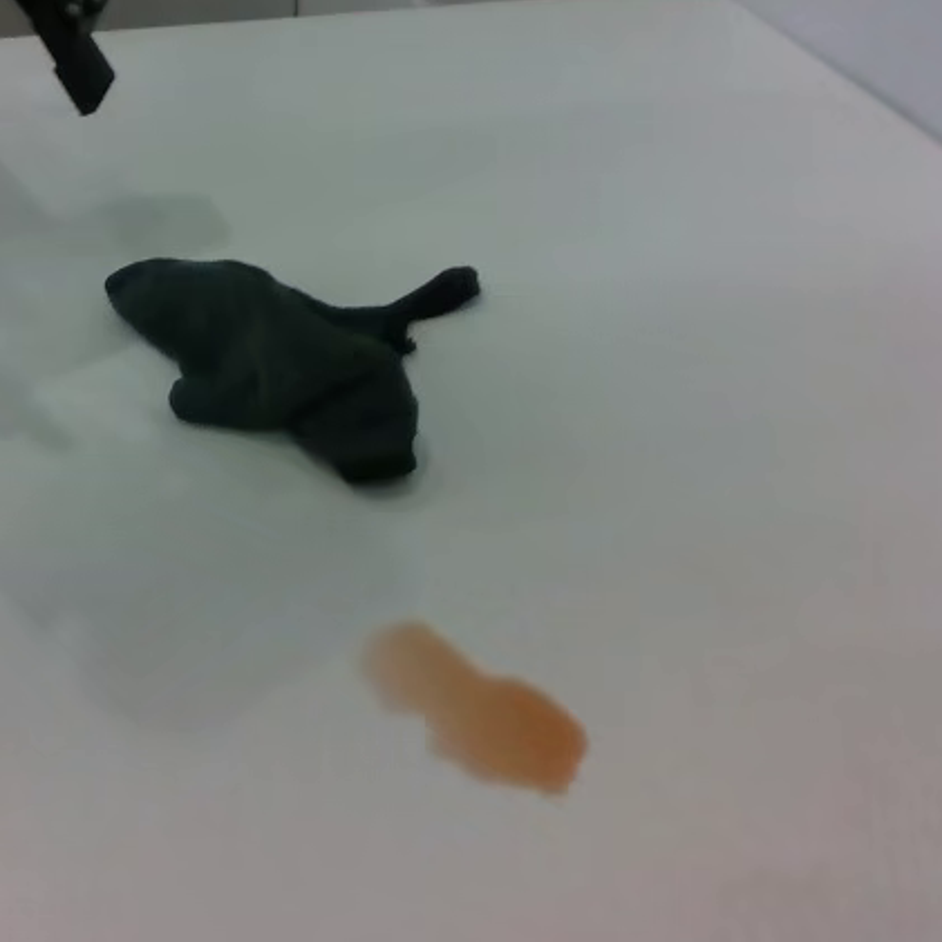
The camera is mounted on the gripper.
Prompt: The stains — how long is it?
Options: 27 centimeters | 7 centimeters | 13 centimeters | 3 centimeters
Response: 7 centimeters

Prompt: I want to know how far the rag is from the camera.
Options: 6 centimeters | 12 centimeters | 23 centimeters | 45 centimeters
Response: 45 centimeters

